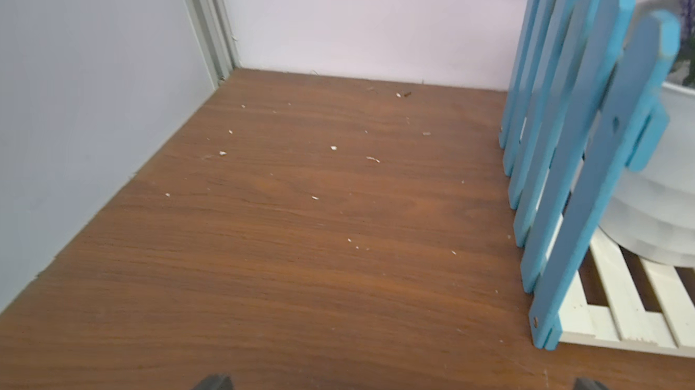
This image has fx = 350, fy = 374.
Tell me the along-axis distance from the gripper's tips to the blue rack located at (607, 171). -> around 3.0 inches
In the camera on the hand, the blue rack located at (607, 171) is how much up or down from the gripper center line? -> 0.7 inches up
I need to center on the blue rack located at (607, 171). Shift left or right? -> right
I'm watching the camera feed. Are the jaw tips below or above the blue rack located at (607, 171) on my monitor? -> below
